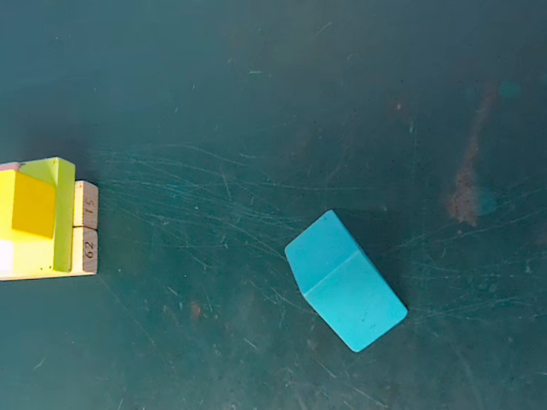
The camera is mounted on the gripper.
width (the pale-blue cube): 3.0 centimeters.
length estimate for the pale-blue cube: 5.7 centimeters.
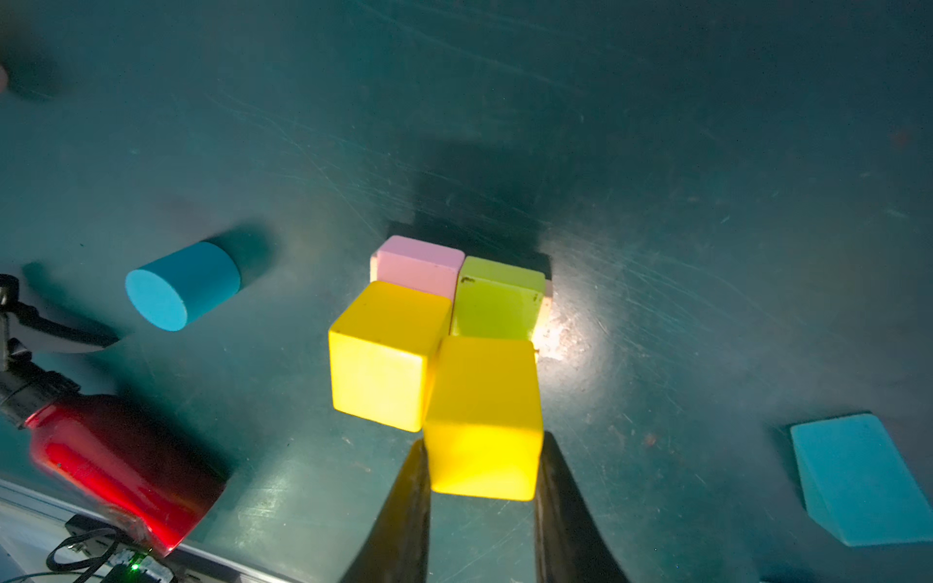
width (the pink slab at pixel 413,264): 1.7 centimeters.
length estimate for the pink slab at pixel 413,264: 3.0 centimeters.
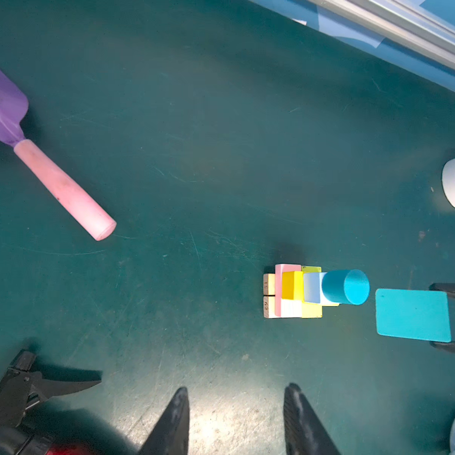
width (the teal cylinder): 2.8 centimeters.
